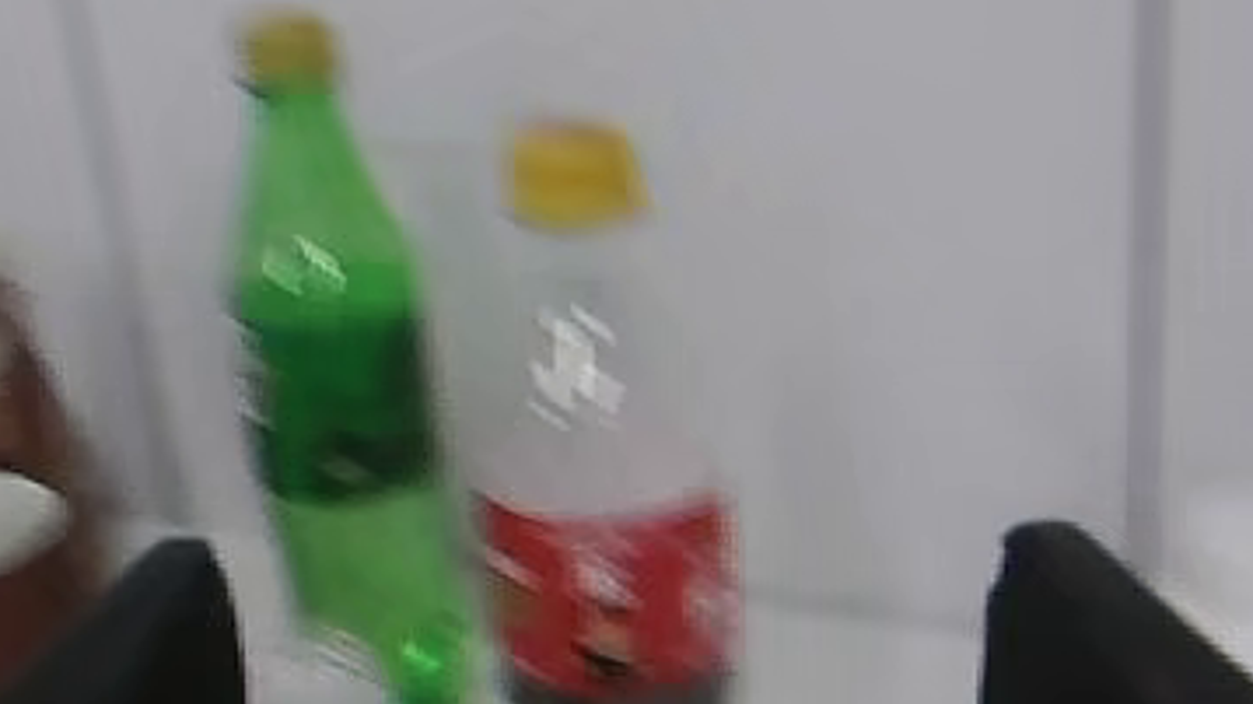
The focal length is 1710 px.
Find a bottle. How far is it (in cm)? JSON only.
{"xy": [607, 530], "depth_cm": 39.5}
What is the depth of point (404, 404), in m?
0.55
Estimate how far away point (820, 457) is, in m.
0.61
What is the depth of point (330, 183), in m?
0.53
